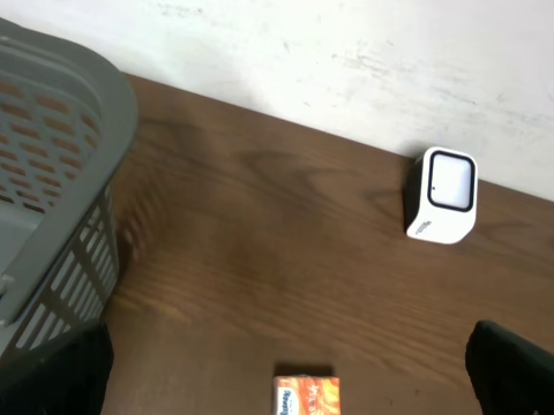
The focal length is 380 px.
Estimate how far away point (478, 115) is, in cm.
55.1
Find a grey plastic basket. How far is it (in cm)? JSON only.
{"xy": [25, 111], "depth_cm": 33.6}
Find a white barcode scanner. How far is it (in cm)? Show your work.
Pixel: (443, 174)
Edge pixels: (437, 242), (444, 149)
Size in pixels = √((444 - 437)² + (242 - 149)²) = 93 px
Physical size ≈ 13.8 cm
Distance = focal length × physical size / size in pixels = 380 × 13.8 / 93 = 56.4 cm
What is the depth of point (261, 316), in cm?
46.7
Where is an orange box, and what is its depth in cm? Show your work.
Pixel: (308, 395)
Edge pixels: (275, 395), (338, 395)
Size in pixels = 338 - 275 = 63 px
Physical size ≈ 7.1 cm
Distance = focal length × physical size / size in pixels = 380 × 7.1 / 63 = 42.8 cm
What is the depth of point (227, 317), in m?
0.458
